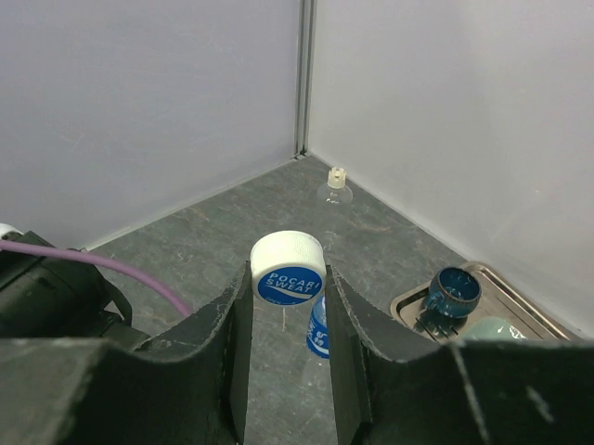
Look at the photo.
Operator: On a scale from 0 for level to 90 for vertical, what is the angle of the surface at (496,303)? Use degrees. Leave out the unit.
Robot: 1
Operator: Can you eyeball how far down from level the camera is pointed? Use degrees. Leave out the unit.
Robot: 43
